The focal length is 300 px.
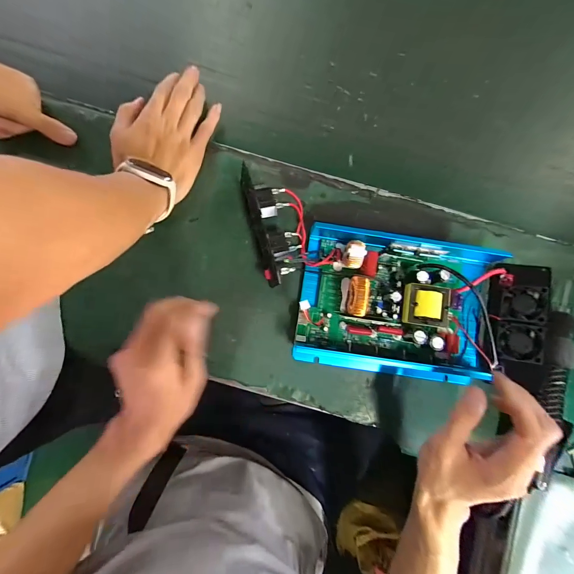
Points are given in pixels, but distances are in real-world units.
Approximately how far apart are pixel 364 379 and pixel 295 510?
0.225 m

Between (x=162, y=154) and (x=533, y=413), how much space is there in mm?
431

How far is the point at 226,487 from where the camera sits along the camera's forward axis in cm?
39.2

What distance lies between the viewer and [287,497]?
1.382 feet

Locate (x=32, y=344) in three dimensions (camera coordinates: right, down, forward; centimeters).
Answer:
(-27.2, 6.2, 32.0)

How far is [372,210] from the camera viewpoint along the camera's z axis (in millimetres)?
390

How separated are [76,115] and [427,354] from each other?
0.524m

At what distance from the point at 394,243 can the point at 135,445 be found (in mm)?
341

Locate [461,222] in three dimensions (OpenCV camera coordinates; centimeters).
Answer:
(21.5, -7.9, 36.9)

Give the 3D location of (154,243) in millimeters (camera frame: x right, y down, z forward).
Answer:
(-160, -53, 363)

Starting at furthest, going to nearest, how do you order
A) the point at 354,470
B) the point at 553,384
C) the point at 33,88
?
the point at 354,470 > the point at 33,88 > the point at 553,384

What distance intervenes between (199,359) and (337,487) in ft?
3.097

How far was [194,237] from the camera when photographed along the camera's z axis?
375 millimetres

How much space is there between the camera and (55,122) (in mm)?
374

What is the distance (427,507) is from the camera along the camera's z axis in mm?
283

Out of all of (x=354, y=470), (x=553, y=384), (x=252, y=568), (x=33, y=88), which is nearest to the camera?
(x=252, y=568)

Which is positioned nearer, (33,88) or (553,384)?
(553,384)

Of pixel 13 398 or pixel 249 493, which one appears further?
pixel 249 493

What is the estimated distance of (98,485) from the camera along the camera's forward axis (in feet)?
0.947

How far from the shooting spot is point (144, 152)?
0.335 meters

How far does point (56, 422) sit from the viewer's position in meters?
0.344

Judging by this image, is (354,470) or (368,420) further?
(354,470)

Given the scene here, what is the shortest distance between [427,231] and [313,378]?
0.787ft
